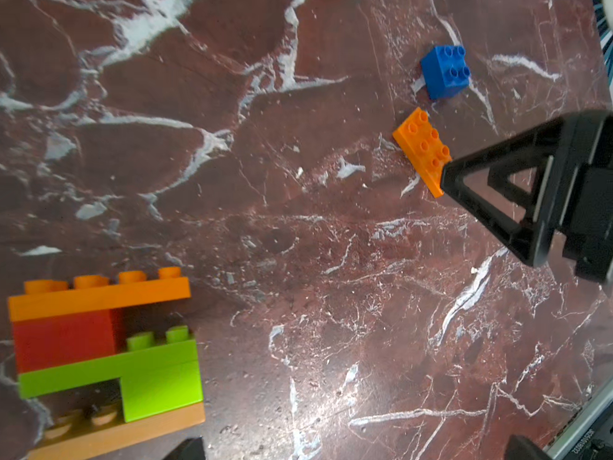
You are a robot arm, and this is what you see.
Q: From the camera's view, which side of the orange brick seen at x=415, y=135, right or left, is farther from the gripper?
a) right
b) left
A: a
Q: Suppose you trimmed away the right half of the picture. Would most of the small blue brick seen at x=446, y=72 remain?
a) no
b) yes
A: a
